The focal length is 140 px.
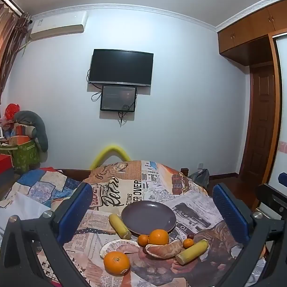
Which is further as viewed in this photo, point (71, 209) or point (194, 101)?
point (194, 101)

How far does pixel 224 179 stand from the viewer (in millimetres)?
2156

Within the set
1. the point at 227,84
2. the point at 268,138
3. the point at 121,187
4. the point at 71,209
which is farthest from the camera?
the point at 227,84

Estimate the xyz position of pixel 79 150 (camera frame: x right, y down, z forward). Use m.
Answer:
(-0.797, 0.085, 1.661)

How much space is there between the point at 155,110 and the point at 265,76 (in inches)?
74.25

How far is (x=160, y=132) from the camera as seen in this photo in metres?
1.816

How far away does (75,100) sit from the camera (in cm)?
154.1

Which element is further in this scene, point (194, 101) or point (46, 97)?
point (194, 101)

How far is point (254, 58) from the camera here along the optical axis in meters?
1.395

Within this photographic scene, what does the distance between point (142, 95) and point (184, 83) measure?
0.593 meters

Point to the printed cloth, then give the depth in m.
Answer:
(129, 188), 0.737 m

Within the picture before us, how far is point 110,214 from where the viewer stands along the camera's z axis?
0.440 meters

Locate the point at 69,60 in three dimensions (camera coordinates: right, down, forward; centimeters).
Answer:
(-94.0, -102.9, 141.1)

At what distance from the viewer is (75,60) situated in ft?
4.683

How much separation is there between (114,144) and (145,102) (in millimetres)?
634

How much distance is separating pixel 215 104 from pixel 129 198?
1847 mm

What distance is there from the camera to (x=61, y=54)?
136.7 cm

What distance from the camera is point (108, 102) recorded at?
5.076 feet
